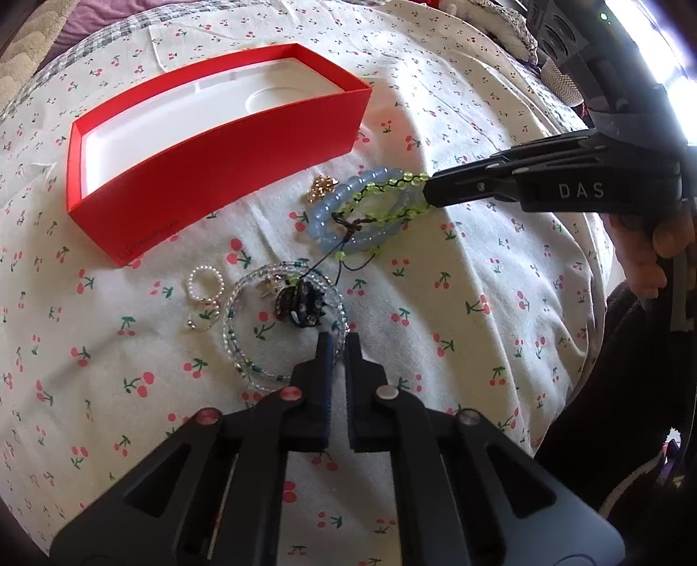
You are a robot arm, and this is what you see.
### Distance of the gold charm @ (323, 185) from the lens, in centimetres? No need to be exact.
around 17 cm

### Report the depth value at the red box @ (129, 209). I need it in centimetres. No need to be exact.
around 10 cm

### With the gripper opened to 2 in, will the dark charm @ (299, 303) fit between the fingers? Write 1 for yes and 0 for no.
1

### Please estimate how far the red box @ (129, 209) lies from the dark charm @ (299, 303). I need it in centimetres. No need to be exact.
around 10 cm

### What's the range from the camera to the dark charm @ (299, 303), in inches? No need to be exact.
around 5 in

